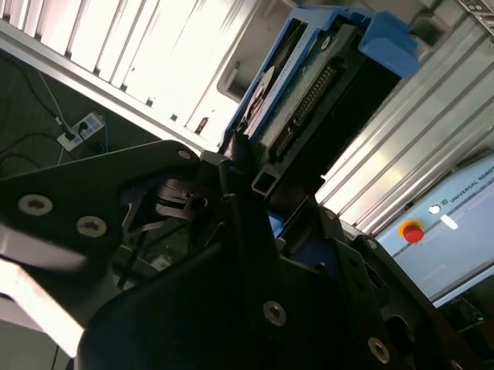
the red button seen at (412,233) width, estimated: 3 cm
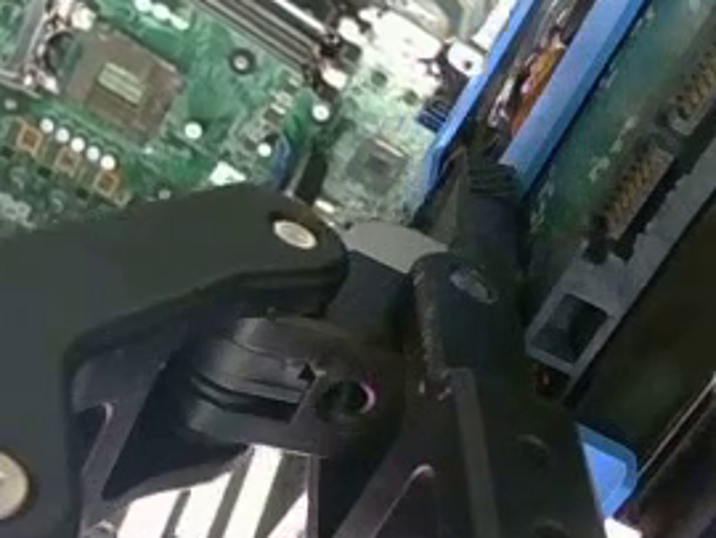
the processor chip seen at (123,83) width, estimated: 4 cm
